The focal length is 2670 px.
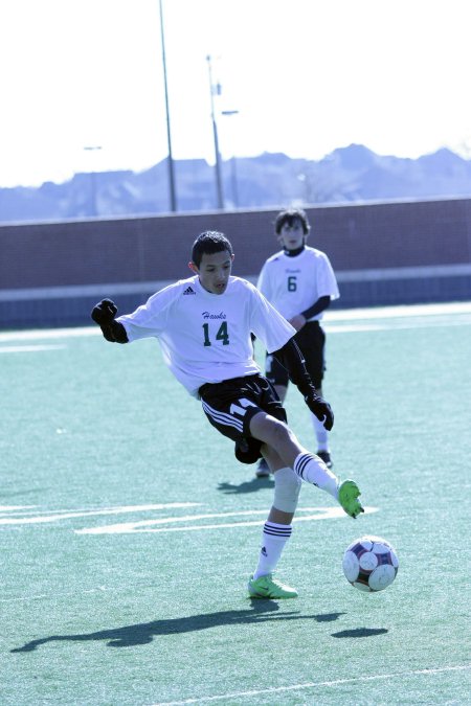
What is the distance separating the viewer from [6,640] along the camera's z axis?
11.3 meters

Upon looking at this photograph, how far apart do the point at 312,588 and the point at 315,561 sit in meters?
1.26

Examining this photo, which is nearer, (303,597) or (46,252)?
(303,597)

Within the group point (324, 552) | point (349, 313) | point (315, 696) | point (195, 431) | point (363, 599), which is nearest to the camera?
point (315, 696)

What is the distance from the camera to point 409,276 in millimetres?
72000

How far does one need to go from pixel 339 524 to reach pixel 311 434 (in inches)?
370

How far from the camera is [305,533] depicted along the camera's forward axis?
15836 millimetres

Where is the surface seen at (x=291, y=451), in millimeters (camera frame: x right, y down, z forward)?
(258, 454, 12289)

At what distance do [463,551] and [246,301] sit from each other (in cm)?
200

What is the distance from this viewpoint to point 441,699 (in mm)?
9117

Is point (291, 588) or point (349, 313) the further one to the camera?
point (349, 313)

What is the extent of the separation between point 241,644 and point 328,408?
85.8 inches

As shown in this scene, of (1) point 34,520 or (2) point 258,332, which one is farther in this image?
(1) point 34,520

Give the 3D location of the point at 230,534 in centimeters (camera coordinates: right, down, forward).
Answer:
(-3, 110, 1605)

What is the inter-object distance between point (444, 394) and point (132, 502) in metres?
12.2

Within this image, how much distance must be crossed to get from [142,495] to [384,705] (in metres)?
10.4

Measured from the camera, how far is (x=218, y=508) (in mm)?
17937

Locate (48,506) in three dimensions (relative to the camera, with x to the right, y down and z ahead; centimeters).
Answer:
(-130, 107, 1858)

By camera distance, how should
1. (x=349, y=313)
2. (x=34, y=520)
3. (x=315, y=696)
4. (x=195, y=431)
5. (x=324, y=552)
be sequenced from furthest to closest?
(x=349, y=313) > (x=195, y=431) > (x=34, y=520) > (x=324, y=552) > (x=315, y=696)

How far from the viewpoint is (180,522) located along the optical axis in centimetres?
1708

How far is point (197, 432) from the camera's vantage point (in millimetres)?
26359

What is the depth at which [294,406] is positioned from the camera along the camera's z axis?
30.9 meters

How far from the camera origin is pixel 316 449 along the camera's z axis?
23422mm
